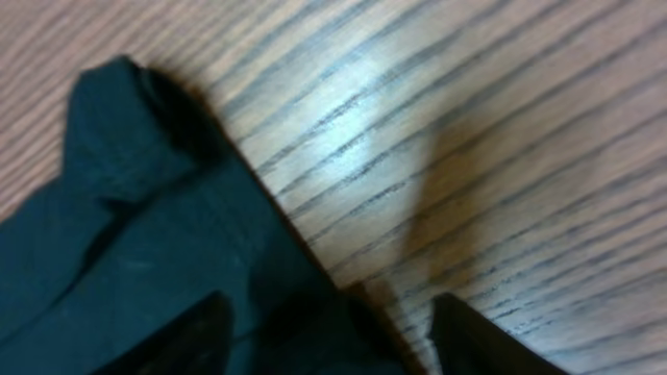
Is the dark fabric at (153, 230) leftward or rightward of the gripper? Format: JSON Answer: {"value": "left"}
